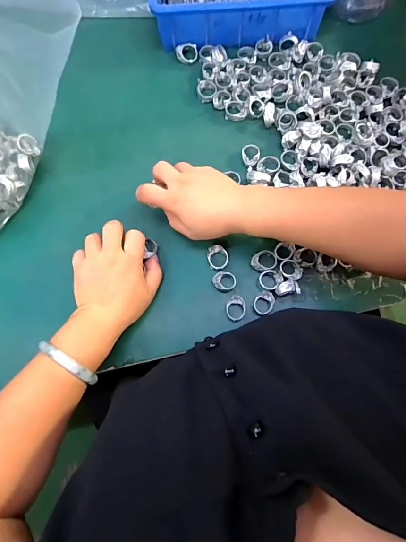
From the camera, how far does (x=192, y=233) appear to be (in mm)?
395

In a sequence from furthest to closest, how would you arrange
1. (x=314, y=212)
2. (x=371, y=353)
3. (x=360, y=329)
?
(x=314, y=212) → (x=360, y=329) → (x=371, y=353)

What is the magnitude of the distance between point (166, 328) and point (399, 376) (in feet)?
0.836

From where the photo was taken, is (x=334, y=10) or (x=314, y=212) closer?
(x=314, y=212)

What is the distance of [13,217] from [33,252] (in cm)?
5.1

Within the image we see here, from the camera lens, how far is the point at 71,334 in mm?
352

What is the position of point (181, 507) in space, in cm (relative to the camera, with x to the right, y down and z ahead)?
(-1.2, 12.9, 18.9)

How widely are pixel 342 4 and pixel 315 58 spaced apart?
10.1cm

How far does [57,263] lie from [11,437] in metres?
0.223

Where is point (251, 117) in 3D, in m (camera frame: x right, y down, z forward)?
(0.066, -0.207, 0.468)

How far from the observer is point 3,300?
0.433 metres

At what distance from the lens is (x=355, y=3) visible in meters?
0.506

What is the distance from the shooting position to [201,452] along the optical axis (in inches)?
8.25

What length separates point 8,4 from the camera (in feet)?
0.769

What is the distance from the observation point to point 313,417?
204 mm

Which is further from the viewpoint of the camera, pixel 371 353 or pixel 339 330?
pixel 339 330

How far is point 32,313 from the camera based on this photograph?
17.23 inches

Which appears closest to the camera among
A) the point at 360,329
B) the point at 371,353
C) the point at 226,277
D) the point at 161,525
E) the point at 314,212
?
the point at 161,525

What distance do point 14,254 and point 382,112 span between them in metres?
0.512

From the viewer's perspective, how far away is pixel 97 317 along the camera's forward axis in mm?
361

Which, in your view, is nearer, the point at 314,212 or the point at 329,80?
the point at 314,212

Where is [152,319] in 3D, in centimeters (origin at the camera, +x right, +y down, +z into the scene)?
(-6.0, 5.8, 41.1)

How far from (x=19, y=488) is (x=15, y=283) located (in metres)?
0.242
